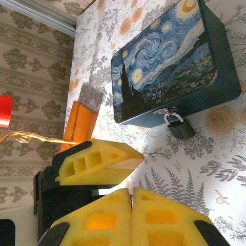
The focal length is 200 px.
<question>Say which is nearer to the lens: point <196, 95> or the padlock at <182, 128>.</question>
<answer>point <196, 95></answer>
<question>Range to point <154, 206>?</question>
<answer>0.073 m.</answer>
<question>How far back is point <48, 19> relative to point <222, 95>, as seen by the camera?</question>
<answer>0.458 m, approximately.</answer>
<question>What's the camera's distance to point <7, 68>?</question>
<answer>0.634 m, roughly.</answer>
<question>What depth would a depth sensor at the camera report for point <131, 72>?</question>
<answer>Approximately 0.308 m.</answer>
